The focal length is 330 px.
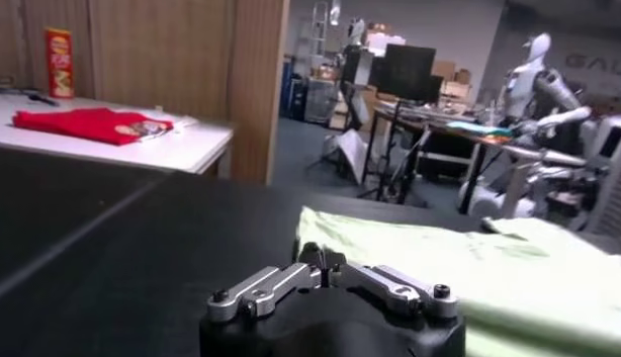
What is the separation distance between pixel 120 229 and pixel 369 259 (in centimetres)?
29.4

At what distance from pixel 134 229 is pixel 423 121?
2292 mm

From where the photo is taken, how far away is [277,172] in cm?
326.6

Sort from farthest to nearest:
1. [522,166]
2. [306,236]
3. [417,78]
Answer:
[417,78]
[522,166]
[306,236]

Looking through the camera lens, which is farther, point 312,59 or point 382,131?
point 312,59

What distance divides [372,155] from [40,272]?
3252mm

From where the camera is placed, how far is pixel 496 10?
7.01 meters

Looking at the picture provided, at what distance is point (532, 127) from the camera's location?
7.672 ft

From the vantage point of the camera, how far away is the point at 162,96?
128.5 cm

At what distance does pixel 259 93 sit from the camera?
104.9 centimetres

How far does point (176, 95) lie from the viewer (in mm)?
1300

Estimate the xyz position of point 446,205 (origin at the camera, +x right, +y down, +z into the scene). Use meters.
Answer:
(1.253, 0.251, 3.063)

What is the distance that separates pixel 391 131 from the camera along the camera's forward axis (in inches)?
91.80

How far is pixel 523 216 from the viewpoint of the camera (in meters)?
2.61

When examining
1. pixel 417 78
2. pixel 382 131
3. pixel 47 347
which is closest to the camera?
pixel 47 347

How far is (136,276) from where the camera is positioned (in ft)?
1.03

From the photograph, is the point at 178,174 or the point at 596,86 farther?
the point at 596,86

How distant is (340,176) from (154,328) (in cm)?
322.1

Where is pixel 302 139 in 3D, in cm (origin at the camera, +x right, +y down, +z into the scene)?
(-11.3, -58.0, 490.4)

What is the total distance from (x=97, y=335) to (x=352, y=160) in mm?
3080

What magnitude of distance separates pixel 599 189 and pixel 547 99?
52.87 inches

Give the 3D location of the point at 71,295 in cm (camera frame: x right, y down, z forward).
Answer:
(-20.2, 9.9, 27.7)

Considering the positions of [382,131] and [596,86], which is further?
[596,86]
